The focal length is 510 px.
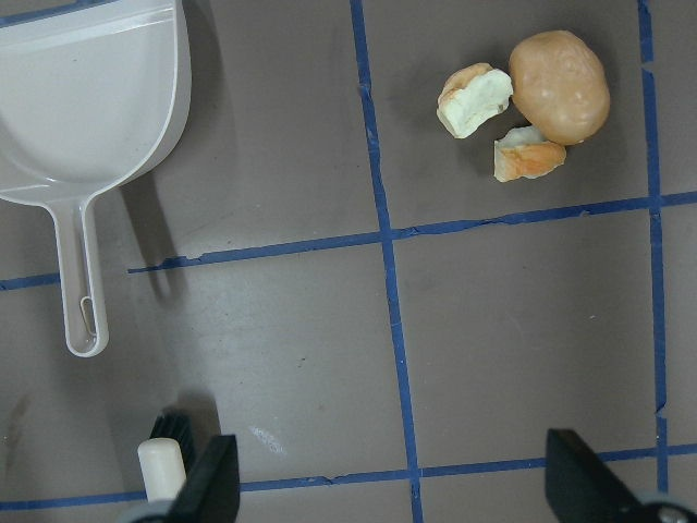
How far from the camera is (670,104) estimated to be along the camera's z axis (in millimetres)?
429

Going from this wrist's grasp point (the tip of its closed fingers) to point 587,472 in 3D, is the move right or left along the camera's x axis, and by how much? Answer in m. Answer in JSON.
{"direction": "right", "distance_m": 0.044}

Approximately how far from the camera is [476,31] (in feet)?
1.41

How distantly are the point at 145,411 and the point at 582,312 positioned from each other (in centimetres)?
43.6

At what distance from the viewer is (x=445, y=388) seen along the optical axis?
1.593 ft

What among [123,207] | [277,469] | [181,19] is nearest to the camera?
[181,19]

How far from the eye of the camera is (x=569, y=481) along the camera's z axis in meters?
0.13

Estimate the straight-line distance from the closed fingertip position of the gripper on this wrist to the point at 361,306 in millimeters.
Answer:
318

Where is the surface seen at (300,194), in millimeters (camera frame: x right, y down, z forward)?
(-46, -61, 464)

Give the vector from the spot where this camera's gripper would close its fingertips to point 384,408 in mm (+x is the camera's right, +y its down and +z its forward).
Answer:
(22, 85, 333)

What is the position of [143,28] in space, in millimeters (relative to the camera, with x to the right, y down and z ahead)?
(-183, -205, 446)

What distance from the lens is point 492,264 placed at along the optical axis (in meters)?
0.46

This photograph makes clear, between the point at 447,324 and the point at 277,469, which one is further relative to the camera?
the point at 277,469

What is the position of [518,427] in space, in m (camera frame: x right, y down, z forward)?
(0.162, 0.160, 0.487)

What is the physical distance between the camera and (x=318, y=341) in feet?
1.60

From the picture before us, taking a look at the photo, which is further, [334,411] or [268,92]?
[334,411]

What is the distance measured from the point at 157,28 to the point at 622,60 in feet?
1.32

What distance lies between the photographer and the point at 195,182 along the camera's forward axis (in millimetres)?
470

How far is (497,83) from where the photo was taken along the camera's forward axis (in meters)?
0.39

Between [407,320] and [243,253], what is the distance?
0.549 ft

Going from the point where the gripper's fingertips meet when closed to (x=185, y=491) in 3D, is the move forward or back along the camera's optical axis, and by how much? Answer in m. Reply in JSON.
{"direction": "back", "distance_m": 0.045}

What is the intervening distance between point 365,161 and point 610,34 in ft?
0.76

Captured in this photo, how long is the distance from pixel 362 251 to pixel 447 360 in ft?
0.43

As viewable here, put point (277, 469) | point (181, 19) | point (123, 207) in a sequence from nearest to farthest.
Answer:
point (181, 19) → point (123, 207) → point (277, 469)

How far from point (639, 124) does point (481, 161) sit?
0.14 m

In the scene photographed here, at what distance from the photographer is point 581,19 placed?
0.42 meters

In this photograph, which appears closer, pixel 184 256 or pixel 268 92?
pixel 268 92
